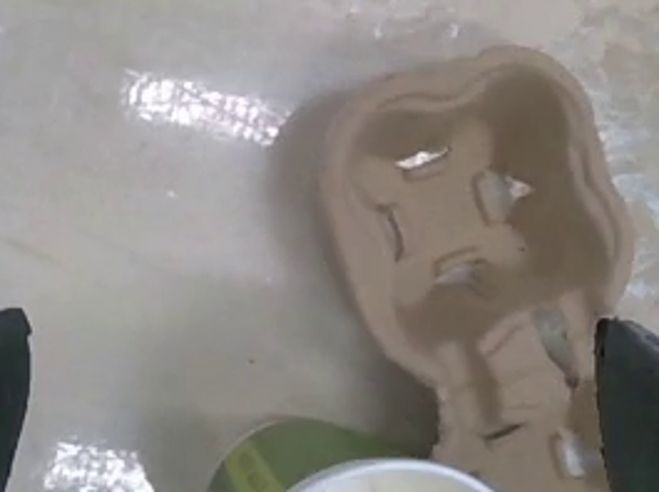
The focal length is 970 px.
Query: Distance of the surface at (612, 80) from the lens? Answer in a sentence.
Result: From the look of it, the surface at (612, 80) is 0.380 metres from the camera.
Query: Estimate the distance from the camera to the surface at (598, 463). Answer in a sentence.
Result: From where the picture was taken, the surface at (598, 463) is about 0.385 metres away.
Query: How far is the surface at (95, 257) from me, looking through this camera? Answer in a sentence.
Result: The photo places the surface at (95, 257) at a depth of 0.330 metres.
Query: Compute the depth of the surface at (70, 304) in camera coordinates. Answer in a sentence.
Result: The camera sees the surface at (70, 304) at a depth of 0.329 metres.
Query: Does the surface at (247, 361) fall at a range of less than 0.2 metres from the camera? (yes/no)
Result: no
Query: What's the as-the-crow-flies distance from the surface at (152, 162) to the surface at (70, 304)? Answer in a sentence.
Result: The surface at (152, 162) and the surface at (70, 304) are 0.055 metres apart.
